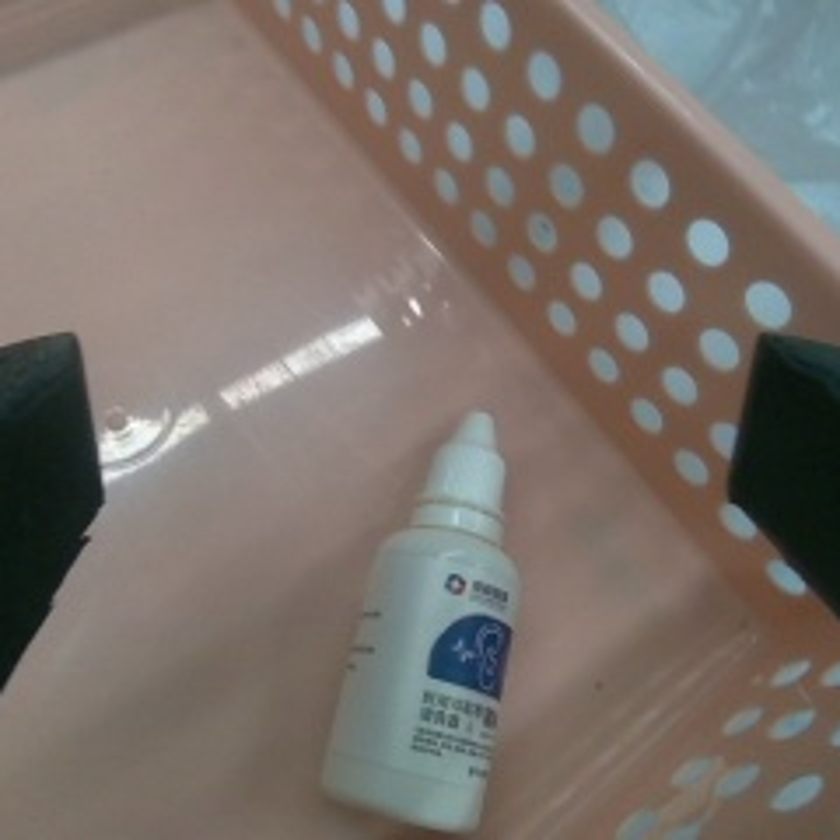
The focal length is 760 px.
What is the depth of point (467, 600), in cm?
14.4
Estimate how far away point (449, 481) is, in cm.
16.0
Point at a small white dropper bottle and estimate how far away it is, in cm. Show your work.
Location: (425, 684)
Opposite edges: (365, 601), (512, 632)
Size in the image = sqrt((512 - 365)**2 + (632 - 601)**2) = 150 px
Actual size ~ 2.9 cm
Distance from the camera = focal length * actual size / size in the image = 760 * 2.9 / 150 = 14.7 cm
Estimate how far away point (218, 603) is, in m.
0.17
